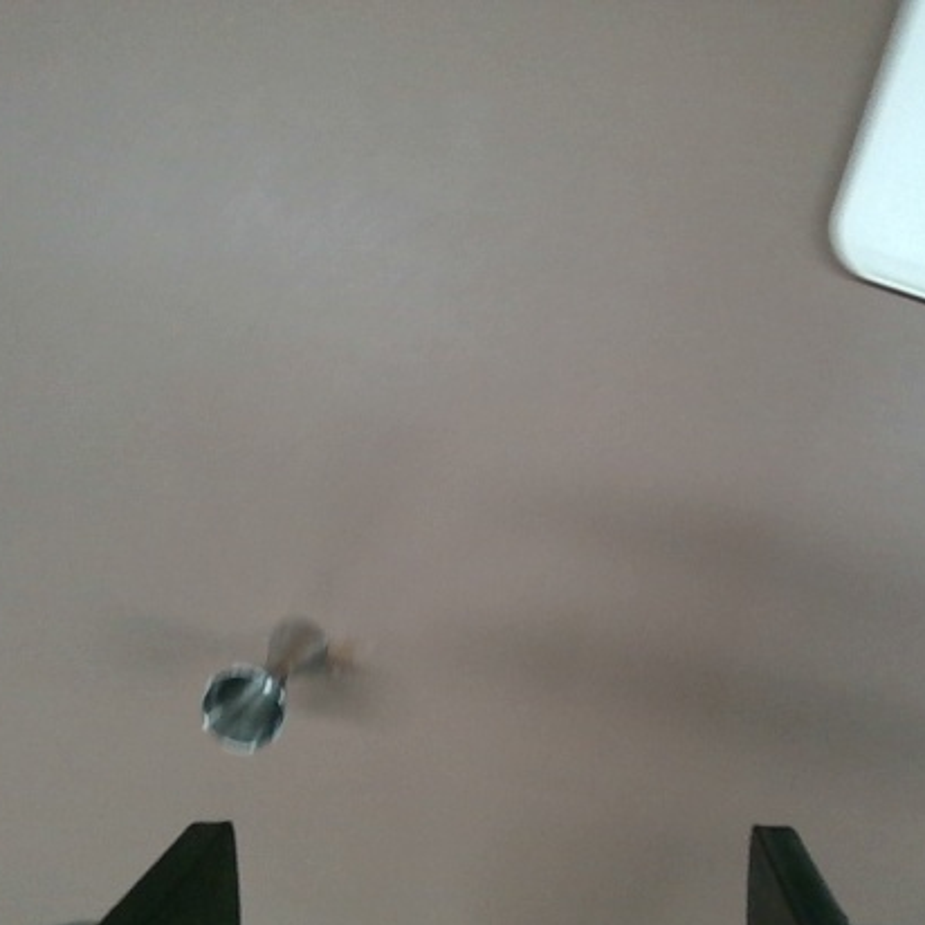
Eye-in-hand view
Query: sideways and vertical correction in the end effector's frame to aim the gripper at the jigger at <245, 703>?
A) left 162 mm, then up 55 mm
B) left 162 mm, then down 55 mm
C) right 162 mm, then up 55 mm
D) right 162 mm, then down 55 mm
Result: B
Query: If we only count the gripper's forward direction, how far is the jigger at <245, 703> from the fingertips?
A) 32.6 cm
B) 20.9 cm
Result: A
